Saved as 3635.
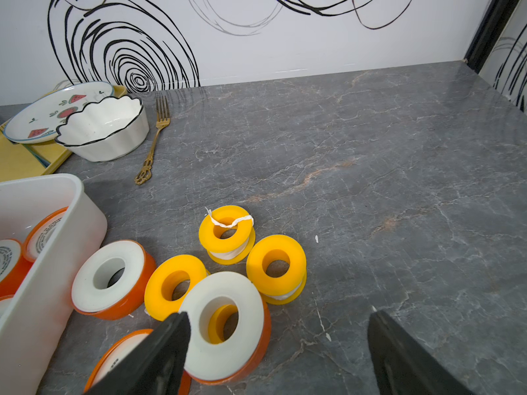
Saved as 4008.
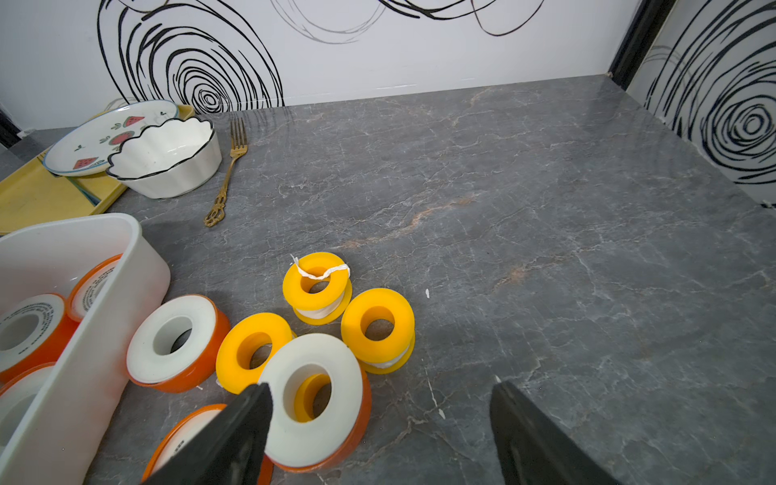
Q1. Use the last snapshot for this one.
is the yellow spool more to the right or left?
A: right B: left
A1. B

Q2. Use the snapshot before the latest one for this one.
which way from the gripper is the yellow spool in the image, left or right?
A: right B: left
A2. B

